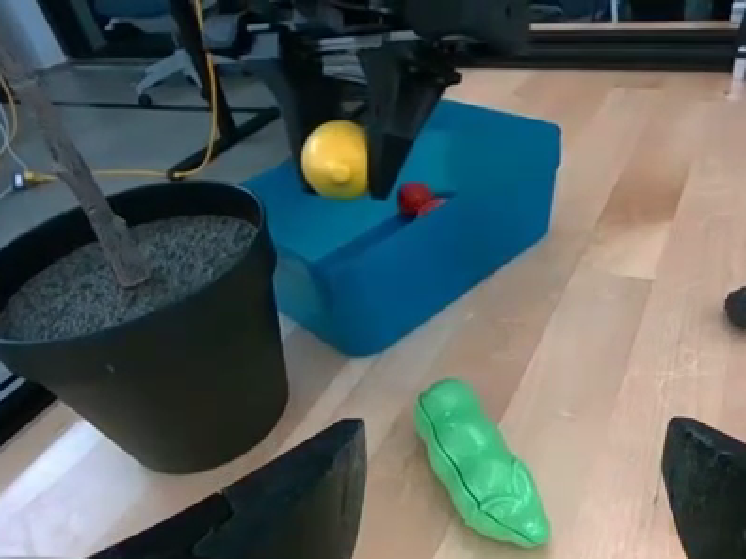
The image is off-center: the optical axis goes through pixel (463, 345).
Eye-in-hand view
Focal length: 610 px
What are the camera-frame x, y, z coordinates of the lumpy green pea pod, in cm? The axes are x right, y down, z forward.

(0.8, 4.9, 22.8)

